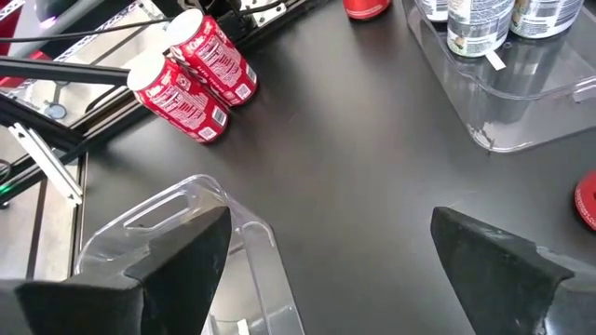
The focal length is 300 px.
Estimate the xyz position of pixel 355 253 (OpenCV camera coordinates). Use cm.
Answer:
(5.1, 8.1, 29.4)

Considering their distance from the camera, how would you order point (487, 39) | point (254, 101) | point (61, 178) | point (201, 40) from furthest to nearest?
point (61, 178), point (254, 101), point (201, 40), point (487, 39)

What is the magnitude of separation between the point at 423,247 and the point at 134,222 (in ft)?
0.907

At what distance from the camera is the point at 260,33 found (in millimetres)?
475

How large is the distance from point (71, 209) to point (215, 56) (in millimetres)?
375

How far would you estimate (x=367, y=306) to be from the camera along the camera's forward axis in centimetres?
27.1

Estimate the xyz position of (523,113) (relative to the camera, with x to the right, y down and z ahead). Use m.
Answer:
(0.179, -0.046, 0.243)

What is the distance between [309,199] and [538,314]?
277 millimetres

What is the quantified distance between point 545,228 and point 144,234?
1.208 feet

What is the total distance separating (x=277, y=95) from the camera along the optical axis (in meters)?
0.422

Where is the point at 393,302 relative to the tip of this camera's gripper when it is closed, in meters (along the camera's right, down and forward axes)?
(0.069, 0.097, 0.155)

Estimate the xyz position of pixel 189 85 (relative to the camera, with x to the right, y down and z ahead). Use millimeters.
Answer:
(-136, -103, 361)

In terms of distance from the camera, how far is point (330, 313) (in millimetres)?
281

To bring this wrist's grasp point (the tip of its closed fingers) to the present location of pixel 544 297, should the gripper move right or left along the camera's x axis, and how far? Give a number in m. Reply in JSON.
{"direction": "right", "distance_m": 0.040}

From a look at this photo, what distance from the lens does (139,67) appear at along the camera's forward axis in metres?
0.349

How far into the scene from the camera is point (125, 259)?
67 mm

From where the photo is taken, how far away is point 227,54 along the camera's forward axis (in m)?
0.374

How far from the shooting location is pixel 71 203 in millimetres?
499

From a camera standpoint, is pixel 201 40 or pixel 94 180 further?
pixel 94 180

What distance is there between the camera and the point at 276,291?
1.012 feet

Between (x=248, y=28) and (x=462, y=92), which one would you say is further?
(x=248, y=28)

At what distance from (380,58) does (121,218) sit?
0.343 m

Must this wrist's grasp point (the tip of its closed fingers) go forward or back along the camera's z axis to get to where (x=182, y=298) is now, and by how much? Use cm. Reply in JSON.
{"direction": "back", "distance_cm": 3.7}

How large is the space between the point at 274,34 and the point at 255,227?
0.310 metres

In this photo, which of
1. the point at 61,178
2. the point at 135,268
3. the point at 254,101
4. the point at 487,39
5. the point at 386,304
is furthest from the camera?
the point at 61,178

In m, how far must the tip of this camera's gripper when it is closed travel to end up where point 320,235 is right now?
0.212

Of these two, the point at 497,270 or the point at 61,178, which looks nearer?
the point at 497,270
